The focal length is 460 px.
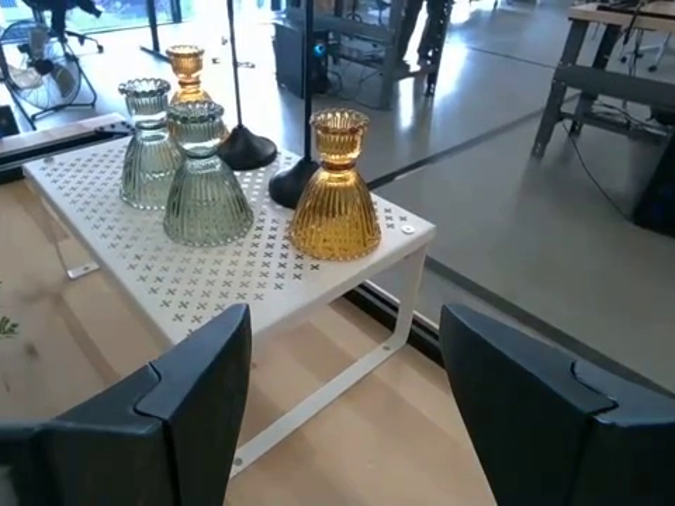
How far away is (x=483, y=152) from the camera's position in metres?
3.017

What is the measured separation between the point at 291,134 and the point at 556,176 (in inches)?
66.05

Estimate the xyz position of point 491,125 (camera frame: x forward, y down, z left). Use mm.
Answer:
(3386, -926, -1113)

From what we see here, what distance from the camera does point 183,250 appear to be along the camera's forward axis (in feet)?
1.061

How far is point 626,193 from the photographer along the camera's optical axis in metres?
2.664

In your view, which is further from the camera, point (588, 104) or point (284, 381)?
point (588, 104)

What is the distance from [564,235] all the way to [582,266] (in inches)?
9.49

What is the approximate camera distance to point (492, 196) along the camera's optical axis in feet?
8.405

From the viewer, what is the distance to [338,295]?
12.12 inches

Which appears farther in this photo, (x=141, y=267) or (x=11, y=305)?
(x=11, y=305)

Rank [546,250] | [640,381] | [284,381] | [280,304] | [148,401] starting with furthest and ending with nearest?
[546,250]
[640,381]
[284,381]
[280,304]
[148,401]

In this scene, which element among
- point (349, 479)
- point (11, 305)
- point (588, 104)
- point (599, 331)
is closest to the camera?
point (349, 479)

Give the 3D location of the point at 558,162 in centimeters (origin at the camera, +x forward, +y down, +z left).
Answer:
(294.8, -57.1, -138.6)

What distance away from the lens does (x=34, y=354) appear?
0.406 meters

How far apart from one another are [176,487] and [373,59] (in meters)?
3.804

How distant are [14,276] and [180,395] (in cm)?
54.5

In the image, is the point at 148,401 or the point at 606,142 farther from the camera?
the point at 606,142

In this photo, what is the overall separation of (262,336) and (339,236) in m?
0.094

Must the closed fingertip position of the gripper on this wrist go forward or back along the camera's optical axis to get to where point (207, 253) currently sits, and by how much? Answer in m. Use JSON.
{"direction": "forward", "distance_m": 0.213}

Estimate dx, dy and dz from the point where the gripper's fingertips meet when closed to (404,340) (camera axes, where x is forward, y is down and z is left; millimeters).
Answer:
(336, 66, -59)

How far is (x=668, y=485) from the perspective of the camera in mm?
51

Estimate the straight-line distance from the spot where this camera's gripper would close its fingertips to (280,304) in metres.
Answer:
0.180

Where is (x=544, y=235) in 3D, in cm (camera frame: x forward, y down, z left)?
(228.1, -8.6, -100.3)

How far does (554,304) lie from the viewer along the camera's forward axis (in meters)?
1.873

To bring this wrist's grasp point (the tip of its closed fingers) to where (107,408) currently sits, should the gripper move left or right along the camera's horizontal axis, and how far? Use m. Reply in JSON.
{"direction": "left", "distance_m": 0.034}

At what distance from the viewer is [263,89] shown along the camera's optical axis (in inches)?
150.38

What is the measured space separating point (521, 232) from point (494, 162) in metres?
0.788
